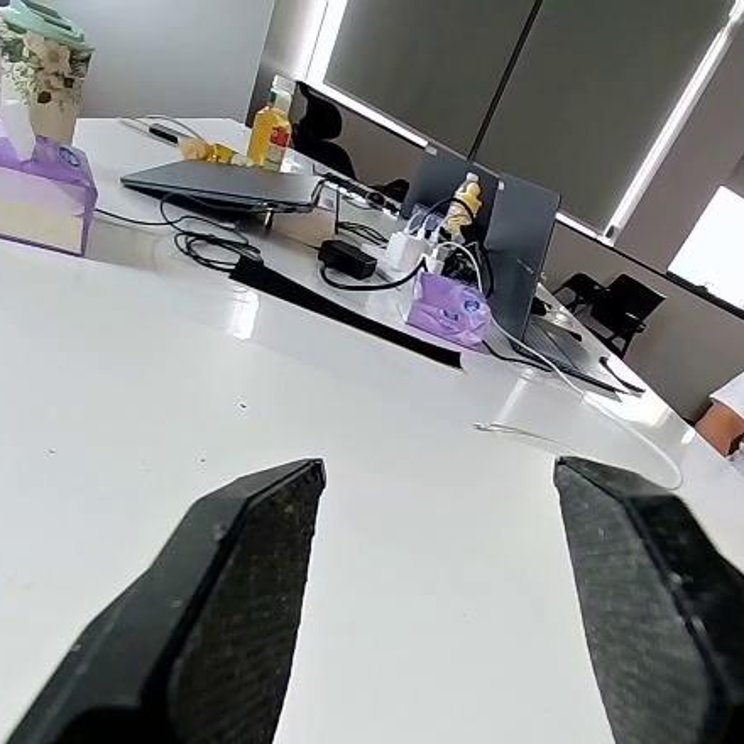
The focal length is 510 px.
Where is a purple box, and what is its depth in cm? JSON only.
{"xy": [34, 202], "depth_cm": 40.9}
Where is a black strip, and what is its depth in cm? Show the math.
Position in the image: (252, 274)
Edges: (236, 267), (458, 359)
Size in the image = sqrt((458 - 236)^2 + (359 - 267)^2) = 240 px
Real size: about 28.2 cm
Depth = focal length * real size / size in the image = 510 * 28.2 / 240 = 59.9 cm
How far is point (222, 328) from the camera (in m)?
0.45
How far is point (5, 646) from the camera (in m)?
0.18
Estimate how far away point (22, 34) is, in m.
0.52
